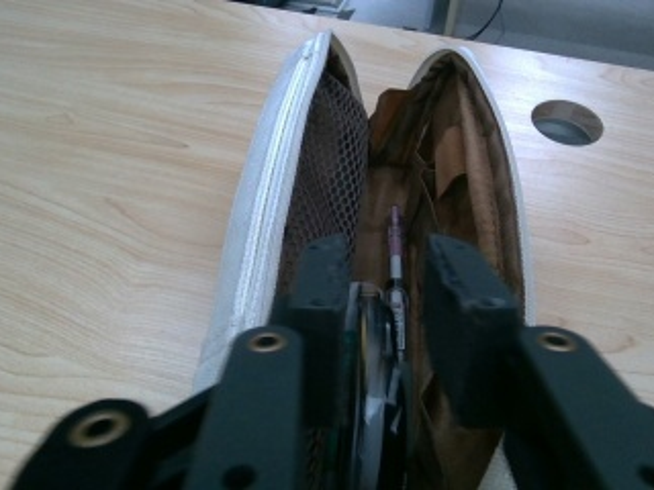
how far is the slim pen at pixel (397, 254) from the surface at (393, 225) in real life
Use a full sentence.
A straight line from the surface at (393, 225) to the slim pen at pixel (397, 254) would be 0.9 in long.
Can you tell how far the surface at (477, 329) is from the camera? Use a full sentence.
The estimated depth of the surface at (477, 329) from the camera is 2.8 in.
Looking at this photo, what's the depth of the surface at (254, 446)? Use a full sentence.
The surface at (254, 446) appears at a camera distance of 2.0 in.
How far does the surface at (111, 201) sit from the surface at (477, 329)? Use a full sentence.
distance from the surface at (477, 329) to the surface at (111, 201) is roughly 10.4 in
Find the depth of the slim pen at pixel (397, 254). Use a full sentence.
The slim pen at pixel (397, 254) lies at roughly 9.2 in from the camera.
Is it the surface at (321, 121) or the surface at (278, 215) that's farther from the camera? Use a full sentence.
Ranking the surface at (321, 121) and the surface at (278, 215) by depth, the farther comes out as the surface at (321, 121).
